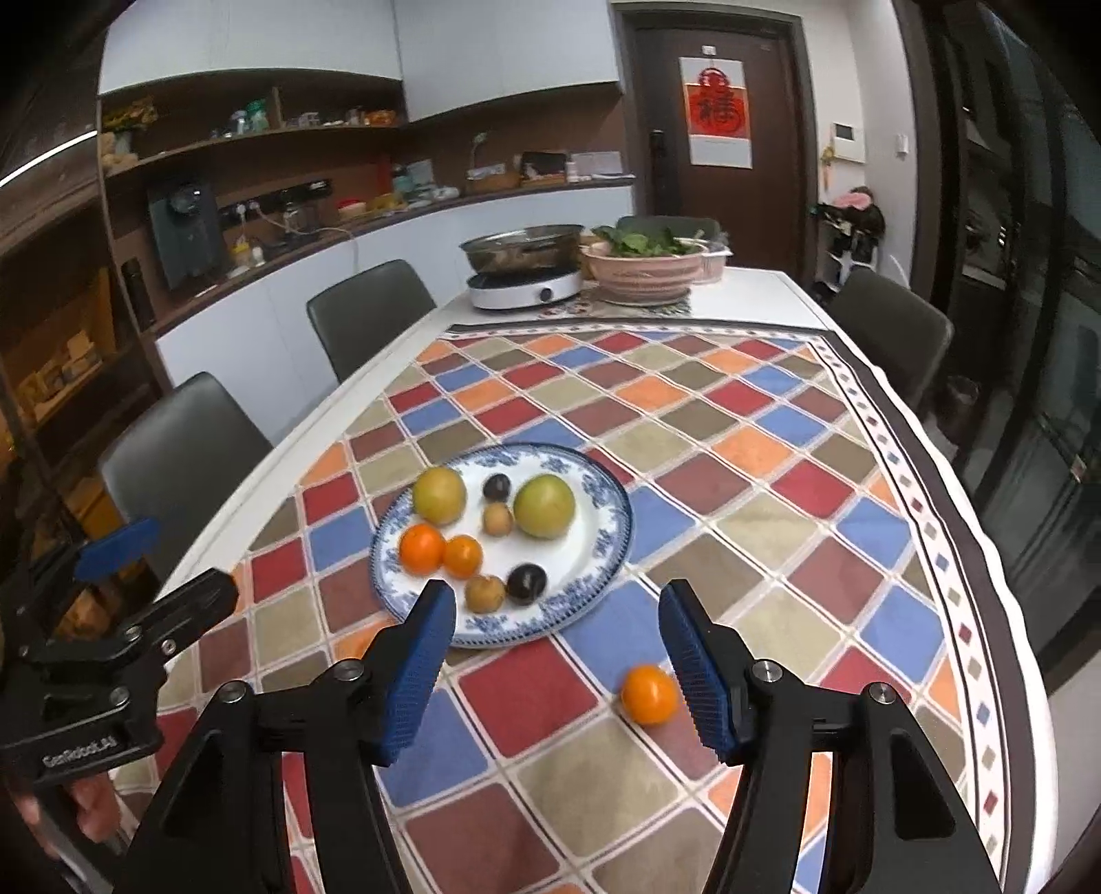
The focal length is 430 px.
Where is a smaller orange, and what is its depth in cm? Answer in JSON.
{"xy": [464, 551], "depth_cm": 30.3}
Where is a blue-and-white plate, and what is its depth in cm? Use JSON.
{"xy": [579, 563], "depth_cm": 30.8}
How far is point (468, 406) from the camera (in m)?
0.529
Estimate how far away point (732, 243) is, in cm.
195.5
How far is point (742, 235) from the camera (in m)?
1.911
